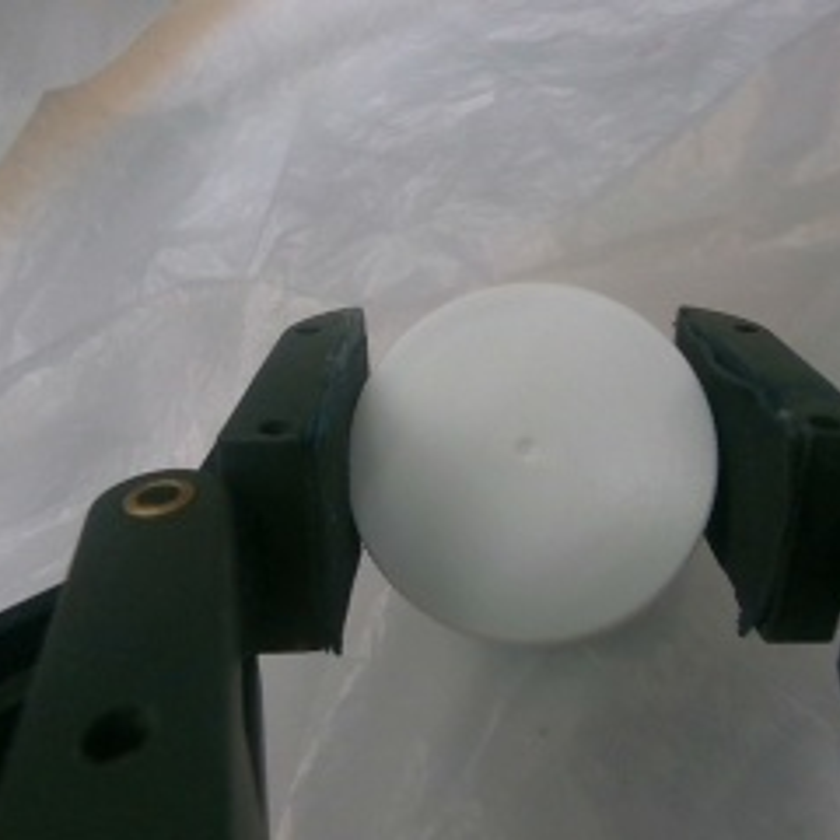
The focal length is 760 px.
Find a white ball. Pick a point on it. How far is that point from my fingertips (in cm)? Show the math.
Where the fingertips would meet: at (514, 388), depth ≈ 10.8 cm
White ball: at (533, 439), depth ≈ 9.4 cm
Ahead = object depth - fingertip depth = 9.4 - 10.8 = -1.4 cm
Right of the fingertips ≈ 0.2 cm
Down from the fingertips ≈ 0.7 cm
Distance = sqrt(ahead^2 + right^2 + down^2) = sqrt((-1.4)^2 + 0.2^2 + 0.7^2) = 1.6 cm
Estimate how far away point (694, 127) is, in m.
0.195
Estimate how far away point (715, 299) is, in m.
0.166
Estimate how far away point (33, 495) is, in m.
0.191
